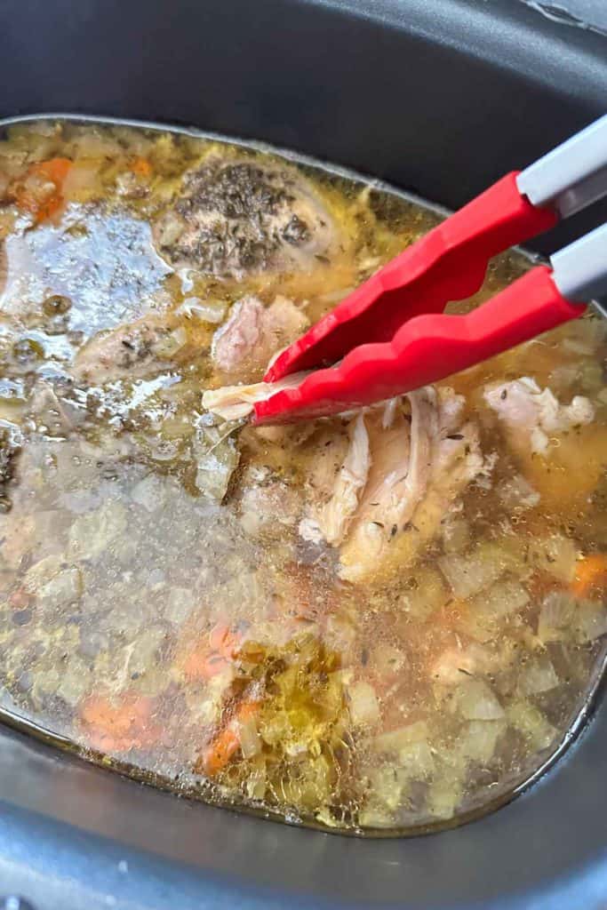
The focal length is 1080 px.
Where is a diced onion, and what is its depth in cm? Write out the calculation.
Location: (476, 568)
Edges: (447, 578), (513, 554)
Apparent span = √((513 - 447)² + (578 - 554)²) = 70 px
Actual span ≈ 2.2 cm
Distance from the camera = focal length · actual span / apparent span = 1080 · 2.2 / 70 = 33.9 cm
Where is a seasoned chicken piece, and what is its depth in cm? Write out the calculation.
Location: (412, 487)
Edges: (359, 579), (459, 398)
Apparent span = √((459 - 359)² + (579 - 398)²) = 207 px
Actual span ≈ 6.5 cm
Distance from the camera = focal length · actual span / apparent span = 1080 · 6.5 / 207 = 33.9 cm
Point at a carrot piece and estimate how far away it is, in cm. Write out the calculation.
Location: (227, 741)
Edges: (205, 773), (252, 702)
Apparent span = √((252 - 205)² + (773 - 702)²) = 85 px
Actual span ≈ 2.5 cm
Distance from the camera = focal length · actual span / apparent span = 1080 · 2.5 / 85 = 31.8 cm
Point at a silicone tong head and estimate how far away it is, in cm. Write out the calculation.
Location: (424, 350)
Edges: (255, 419), (582, 304)
Apparent span = √((582 - 255)² + (419 - 304)²) = 347 px
Actual span ≈ 8.5 cm
Distance from the camera = focal length · actual span / apparent span = 1080 · 8.5 / 347 = 26.5 cm
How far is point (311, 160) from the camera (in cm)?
38.7
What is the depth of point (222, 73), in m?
0.37
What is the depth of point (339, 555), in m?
0.34
